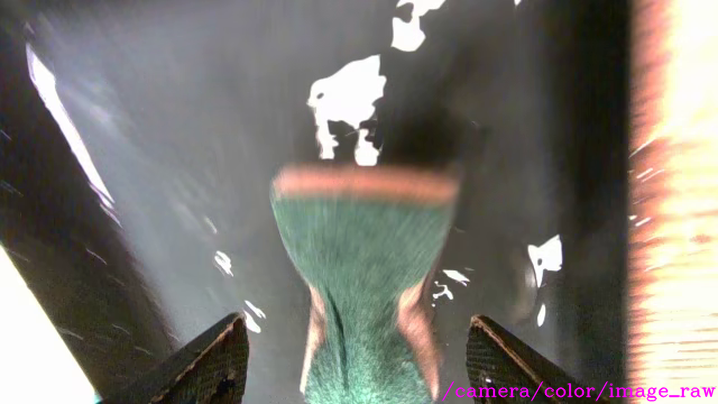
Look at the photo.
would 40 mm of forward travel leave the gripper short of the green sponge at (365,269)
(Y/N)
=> N
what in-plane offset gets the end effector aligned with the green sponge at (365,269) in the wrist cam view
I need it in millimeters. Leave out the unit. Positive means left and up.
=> (-3, +6)
